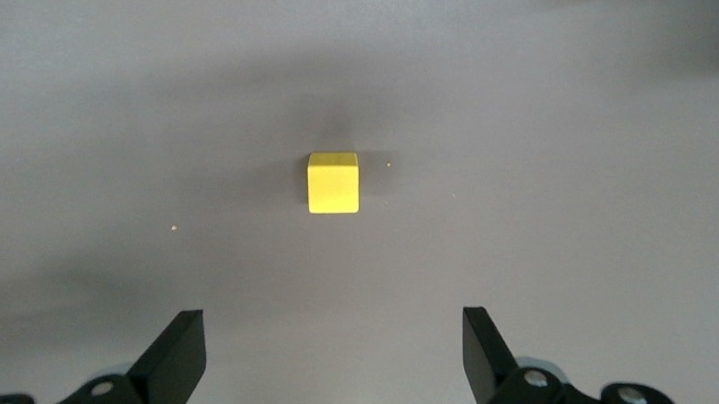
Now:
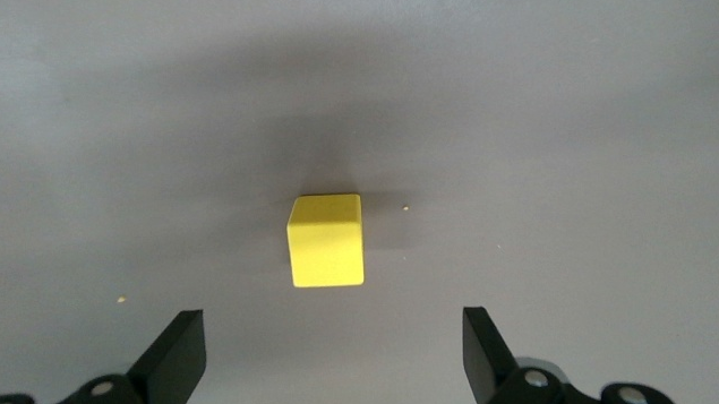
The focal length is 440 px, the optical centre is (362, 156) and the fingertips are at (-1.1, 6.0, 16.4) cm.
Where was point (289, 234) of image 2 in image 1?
[308, 173]
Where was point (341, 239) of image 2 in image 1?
[344, 177]
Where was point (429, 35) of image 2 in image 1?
[409, 42]
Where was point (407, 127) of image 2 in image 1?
[392, 106]
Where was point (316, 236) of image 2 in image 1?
[327, 175]
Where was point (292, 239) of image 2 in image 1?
[310, 176]
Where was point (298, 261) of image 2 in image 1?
[313, 192]
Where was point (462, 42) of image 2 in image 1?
[432, 48]
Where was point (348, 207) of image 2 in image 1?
[348, 158]
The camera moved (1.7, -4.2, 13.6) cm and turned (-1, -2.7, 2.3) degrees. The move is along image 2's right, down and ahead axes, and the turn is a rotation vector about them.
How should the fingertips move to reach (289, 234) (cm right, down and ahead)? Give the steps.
In image 1: (308, 173)
Lens distortion: small
With the camera's turn undone = (308, 173) rotated by (1, 2.7, -2.3) degrees = (330, 167)
Shift in y = 167 − 234 = -67 px
Pixels from centre = 167 − 156 = 11 px
Depth = (focal length × move down − pixels from centre × move ahead) ÷ shift = (440 × (-4.2) − 11 × 13.6) ÷ (-67) = (-1848 − 149.6) ÷ (-67) = -1997.6 ÷ (-67) = 29.8 cm
Right of the camera = (x − centre x) × depth ÷ focal length = (289 − 362) × 29.8 ÷ 440 = -4.9 cm
Down from the camera = (y − centre y) × depth ÷ focal length = (234 − 156) × 29.8 ÷ 440 = 5.3 cm
Offset = (right, down, depth) − fingertips = (-4.9, 5.3, 29.8) − (-1.1, 6.0, 16.4) = (-3.8, -0.7, 13.4) cm
Would the fingertips close on that exact spot? no
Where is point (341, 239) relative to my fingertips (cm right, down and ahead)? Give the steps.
In image 1: (344, 177)
Lens distortion: small
With the camera's turn undone = (344, 177) rotated by (1, 2.7, -2.3) degrees = (365, 170)
Shift in y = 170 − 239 = -69 px
Pixels from centre = 170 − 156 = 14 px
Depth = (focal length × move down − pixels from centre × move ahead) ÷ shift = (440 × (-4.2) − 14 × 13.6) ÷ (-69) = (-1848 − 190.4) ÷ (-69) = -2038.4 ÷ (-69) = 29.5 cm
Right of the camera = (x − centre x) × depth ÷ focal length = (341 − 362) × 29.5 ÷ 440 = -1.4 cm
Down from the camera = (y − centre y) × depth ÷ focal length = (239 − 156) × 29.5 ÷ 440 = 5.6 cm
Offset = (right, down, depth) − fingertips = (-1.4, 5.6, 29.5) − (-1.1, 6.0, 16.4) = (-0.3, -0.4, 13.1) cm
Would the fingertips close on that exact spot? no
